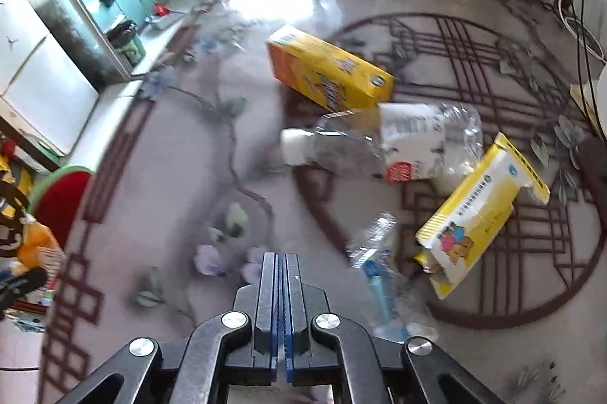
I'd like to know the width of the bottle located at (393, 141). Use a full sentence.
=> The width of the bottle located at (393, 141) is 6.1 centimeters.
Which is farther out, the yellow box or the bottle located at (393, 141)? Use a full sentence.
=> Of the yellow box and the bottle located at (393, 141), the one farther from the camera is the yellow box.
